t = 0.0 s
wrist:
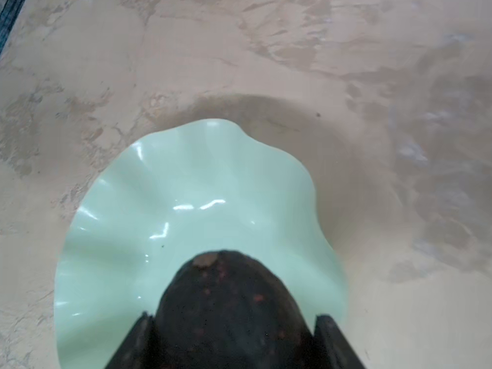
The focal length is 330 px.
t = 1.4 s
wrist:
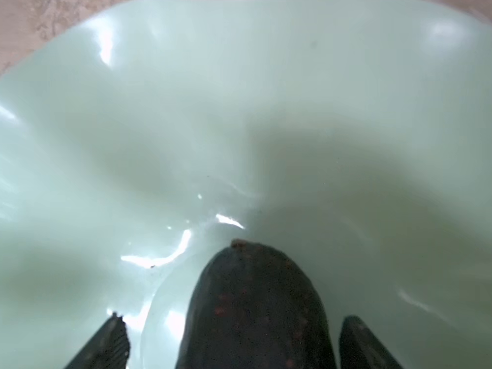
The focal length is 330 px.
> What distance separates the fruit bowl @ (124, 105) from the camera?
about 97 millimetres
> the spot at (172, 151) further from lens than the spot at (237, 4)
yes
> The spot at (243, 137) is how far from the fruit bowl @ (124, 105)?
about 37 millimetres
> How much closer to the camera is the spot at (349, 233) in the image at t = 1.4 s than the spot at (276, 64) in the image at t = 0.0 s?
220 millimetres
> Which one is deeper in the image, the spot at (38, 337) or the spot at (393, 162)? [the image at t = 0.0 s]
the spot at (38, 337)
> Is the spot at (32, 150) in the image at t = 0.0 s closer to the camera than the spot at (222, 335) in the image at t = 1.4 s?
no
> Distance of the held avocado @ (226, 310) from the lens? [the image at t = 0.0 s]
about 85 millimetres
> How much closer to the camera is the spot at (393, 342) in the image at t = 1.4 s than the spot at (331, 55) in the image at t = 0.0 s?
203 millimetres
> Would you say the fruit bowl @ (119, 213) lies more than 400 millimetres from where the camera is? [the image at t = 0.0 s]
no
